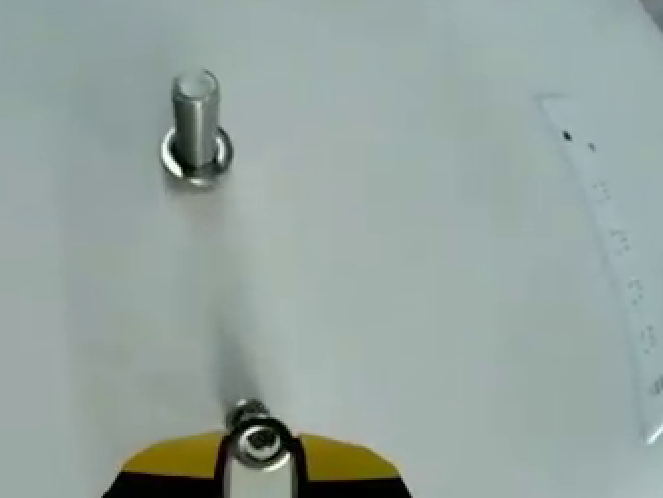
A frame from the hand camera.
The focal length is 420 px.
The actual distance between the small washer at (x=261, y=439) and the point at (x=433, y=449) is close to twelve centimetres.
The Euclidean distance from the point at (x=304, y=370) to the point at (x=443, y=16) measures thirty centimetres.
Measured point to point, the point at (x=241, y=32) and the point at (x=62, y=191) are fifteen centimetres apart.
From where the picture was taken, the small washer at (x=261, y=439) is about twelve centimetres away.
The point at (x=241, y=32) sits twenty-four centimetres from the camera.
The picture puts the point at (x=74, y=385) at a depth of sixteen centimetres.
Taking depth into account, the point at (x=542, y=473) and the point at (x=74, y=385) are twenty-seven centimetres apart.
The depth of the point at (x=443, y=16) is thirty-one centimetres.
